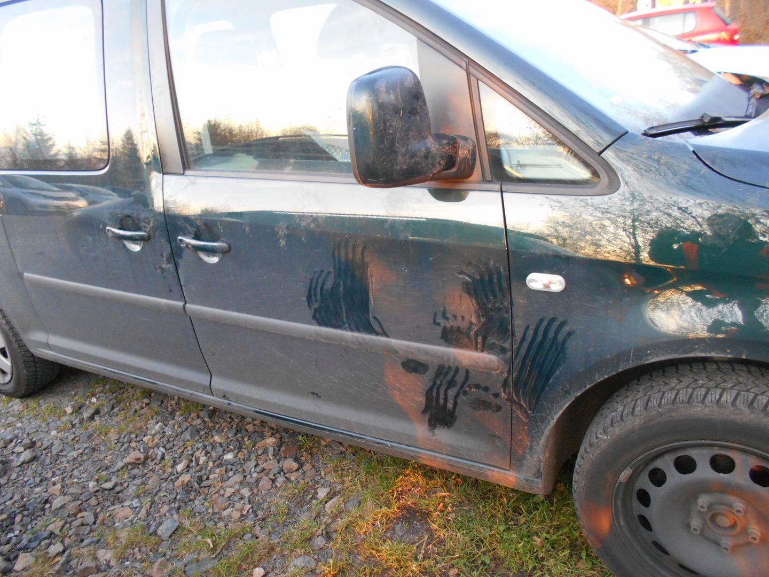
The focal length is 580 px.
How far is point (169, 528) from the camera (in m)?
2.166
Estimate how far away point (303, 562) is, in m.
1.943
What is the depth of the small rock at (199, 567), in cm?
198.8
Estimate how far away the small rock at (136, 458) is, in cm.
254.5
